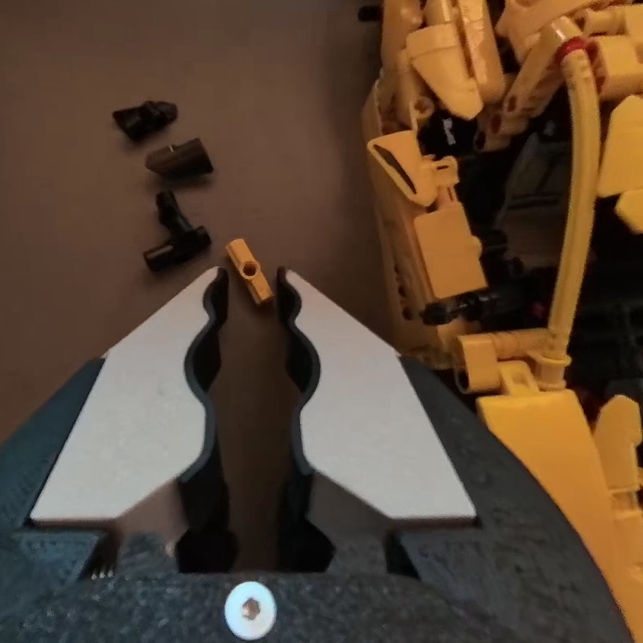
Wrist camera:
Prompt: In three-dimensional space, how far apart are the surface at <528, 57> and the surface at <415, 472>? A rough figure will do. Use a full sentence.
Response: distance from the surface at <528, 57> to the surface at <415, 472> is roughly 11 cm

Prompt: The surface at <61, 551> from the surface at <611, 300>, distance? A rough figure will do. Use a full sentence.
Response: The distance separating the surface at <61, 551> and the surface at <611, 300> is roughly 14 cm.

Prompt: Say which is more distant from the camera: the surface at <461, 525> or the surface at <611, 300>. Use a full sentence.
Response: Comparing the surface at <611, 300> and the surface at <461, 525>, the more distant object is the surface at <611, 300>.

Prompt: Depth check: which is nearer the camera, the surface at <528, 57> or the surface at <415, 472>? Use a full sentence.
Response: The surface at <528, 57> and the surface at <415, 472> differ in depth, and the closer of them is the surface at <415, 472>.

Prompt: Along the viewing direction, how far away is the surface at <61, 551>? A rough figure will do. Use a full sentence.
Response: The camera sees the surface at <61, 551> at a depth of 5 cm.

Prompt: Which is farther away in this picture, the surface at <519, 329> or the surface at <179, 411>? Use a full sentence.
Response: Between the surface at <519, 329> and the surface at <179, 411>, the more distant from the lens is the surface at <519, 329>.

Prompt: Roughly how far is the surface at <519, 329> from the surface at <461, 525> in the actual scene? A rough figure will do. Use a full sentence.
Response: The direct distance between the surface at <519, 329> and the surface at <461, 525> works out to 7 cm.

